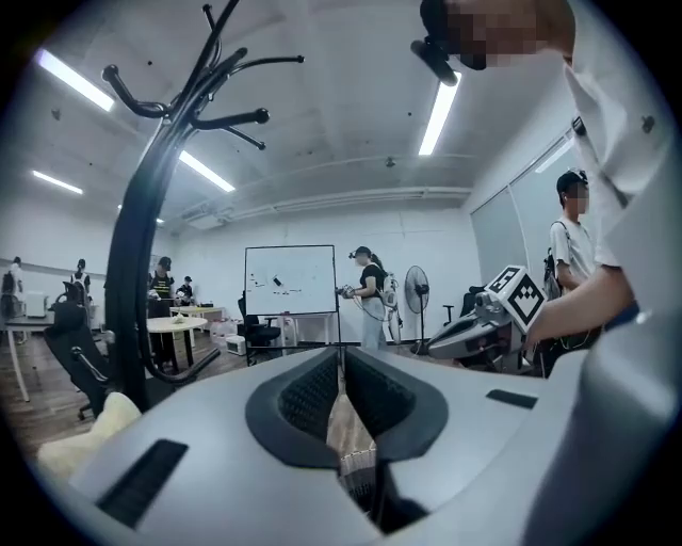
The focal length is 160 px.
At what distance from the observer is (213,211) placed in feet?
10.238

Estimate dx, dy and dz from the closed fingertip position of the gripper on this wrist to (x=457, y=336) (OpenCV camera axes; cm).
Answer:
(17.0, 4.6, 9.2)

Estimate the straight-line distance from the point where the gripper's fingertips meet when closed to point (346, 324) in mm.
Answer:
3065

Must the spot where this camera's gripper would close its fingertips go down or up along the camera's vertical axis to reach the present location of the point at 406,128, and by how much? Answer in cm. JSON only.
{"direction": "up", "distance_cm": 255.7}

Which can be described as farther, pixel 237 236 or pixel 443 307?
pixel 237 236

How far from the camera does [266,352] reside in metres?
2.549

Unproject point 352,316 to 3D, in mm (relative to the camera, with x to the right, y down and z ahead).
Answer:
(236, 874, 3012)

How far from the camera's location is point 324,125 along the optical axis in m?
2.183

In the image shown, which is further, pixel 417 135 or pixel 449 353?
pixel 417 135

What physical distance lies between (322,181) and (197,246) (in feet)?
13.257

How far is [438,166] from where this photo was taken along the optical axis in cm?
259.9

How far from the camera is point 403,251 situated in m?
3.050

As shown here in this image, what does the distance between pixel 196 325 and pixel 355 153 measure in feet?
12.722

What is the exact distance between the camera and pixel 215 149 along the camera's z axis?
2.088 m

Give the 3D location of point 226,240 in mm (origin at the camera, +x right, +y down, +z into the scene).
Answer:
(-2951, -786, 3664)

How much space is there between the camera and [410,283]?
8.581 ft

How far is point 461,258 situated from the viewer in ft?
9.241

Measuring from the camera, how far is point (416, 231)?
3072 mm

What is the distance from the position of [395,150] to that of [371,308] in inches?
121.58

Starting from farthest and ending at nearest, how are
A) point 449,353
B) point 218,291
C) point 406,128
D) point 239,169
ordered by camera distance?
1. point 218,291
2. point 239,169
3. point 406,128
4. point 449,353

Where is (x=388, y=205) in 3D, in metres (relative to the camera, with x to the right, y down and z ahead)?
(1.043, -1.406, 3.246)

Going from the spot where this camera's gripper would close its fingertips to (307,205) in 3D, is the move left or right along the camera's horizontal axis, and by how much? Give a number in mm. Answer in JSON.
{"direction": "left", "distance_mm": 650}

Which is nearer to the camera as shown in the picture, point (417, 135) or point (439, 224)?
point (417, 135)

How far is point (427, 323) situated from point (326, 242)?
257.4 cm

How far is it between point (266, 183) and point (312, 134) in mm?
1461

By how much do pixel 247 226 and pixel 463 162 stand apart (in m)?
4.974

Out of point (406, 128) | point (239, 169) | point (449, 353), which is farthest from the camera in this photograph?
point (239, 169)
